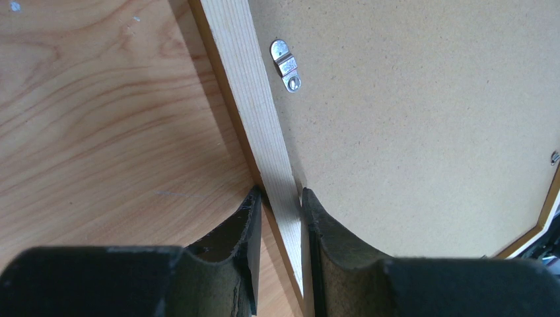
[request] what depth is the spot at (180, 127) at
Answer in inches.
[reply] The depth is 4.7 inches.
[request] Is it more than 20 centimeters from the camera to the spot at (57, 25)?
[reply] No.
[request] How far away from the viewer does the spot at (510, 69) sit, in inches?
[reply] Depth: 7.8 inches.
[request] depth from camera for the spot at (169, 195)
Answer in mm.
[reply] 131 millimeters.
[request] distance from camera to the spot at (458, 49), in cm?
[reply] 16.9 centimeters.
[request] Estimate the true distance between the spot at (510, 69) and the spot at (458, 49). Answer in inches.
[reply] About 2.5 inches apart.
